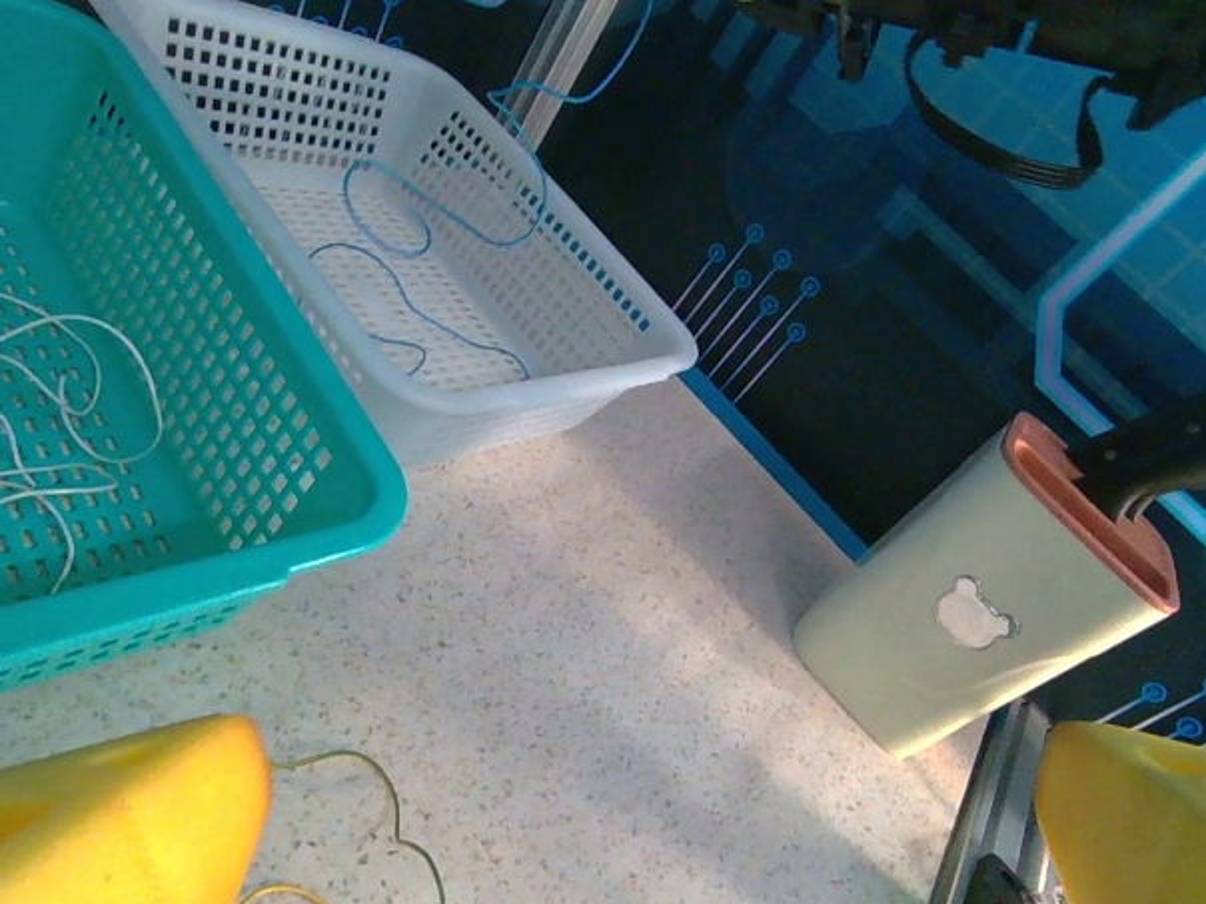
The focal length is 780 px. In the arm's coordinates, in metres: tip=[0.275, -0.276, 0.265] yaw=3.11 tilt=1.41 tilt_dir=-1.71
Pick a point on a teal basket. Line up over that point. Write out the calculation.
Teal basket: at (272, 479)
Spot straight below the gripper: below the image
Gap right in the image ≈ -0.070 m
Gap up in the image ≈ 0.204 m
Image right, in the arm's axes = (cos(yaw), sin(yaw)) = (cos(3.11), sin(3.11)) = (-1.000, 0.032)
Image up, in the arm's axes = (-sin(yaw), cos(yaw)) = (-0.032, -1.000)
Move = gap right × image right + gap up × image up = -0.070 × (-1.000, 0.032) + 0.204 × (-0.032, -1.000) = (0.063, -0.206) m
Target = tip + move = (0.275, -0.276) + (0.063, -0.206) = (0.338, -0.482) m
Distance to move = √(0.063² + (-0.206)²) = 0.215 m
Already lined up (within 0.02 m)? 0.215 ≥ 0.02, so no
